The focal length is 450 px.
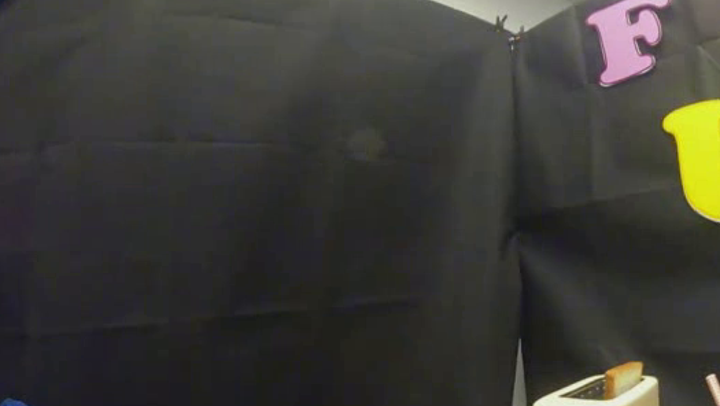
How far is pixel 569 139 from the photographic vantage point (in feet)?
3.357

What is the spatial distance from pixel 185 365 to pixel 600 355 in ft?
2.844

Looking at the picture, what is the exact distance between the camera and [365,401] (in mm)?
849

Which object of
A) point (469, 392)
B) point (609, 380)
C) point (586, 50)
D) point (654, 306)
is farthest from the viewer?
point (586, 50)

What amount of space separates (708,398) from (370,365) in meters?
0.689

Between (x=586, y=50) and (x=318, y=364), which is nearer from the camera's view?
(x=318, y=364)

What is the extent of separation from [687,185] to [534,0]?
76.77 inches

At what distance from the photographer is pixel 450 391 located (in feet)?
2.952

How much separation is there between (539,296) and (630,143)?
47.1 cm

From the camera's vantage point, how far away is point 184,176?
87.7 cm

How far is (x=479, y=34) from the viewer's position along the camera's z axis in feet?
4.281

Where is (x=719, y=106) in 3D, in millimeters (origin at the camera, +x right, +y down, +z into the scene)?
(646, -275, 662)

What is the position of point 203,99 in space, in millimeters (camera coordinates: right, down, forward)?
(-361, -277, 936)

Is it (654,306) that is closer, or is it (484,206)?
(654,306)

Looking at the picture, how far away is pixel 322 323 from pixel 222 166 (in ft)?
1.382

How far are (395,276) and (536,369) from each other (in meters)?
0.440

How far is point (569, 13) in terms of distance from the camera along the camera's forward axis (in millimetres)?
1156

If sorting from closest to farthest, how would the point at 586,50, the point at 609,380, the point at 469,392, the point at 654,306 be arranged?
the point at 609,380
the point at 654,306
the point at 469,392
the point at 586,50

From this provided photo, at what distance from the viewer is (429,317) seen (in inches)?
37.38

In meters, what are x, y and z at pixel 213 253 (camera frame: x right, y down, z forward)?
(-0.292, 0.090, 0.854)

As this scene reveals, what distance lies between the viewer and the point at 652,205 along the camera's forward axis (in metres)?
0.765

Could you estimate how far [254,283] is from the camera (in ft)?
2.827

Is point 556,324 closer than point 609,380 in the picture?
No
